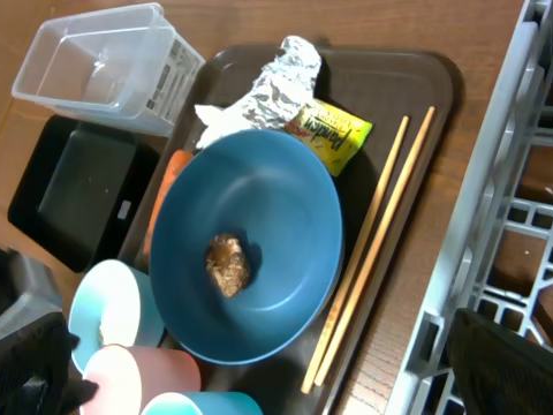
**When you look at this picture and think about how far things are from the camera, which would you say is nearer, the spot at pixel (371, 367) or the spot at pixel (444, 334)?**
the spot at pixel (444, 334)

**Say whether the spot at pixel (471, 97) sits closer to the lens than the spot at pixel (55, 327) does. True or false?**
false

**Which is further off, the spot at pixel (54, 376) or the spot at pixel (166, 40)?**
the spot at pixel (166, 40)

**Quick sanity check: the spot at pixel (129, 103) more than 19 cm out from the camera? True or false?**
true

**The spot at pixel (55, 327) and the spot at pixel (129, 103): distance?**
roughly 36 cm

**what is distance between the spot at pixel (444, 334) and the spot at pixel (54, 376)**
roughly 9 cm

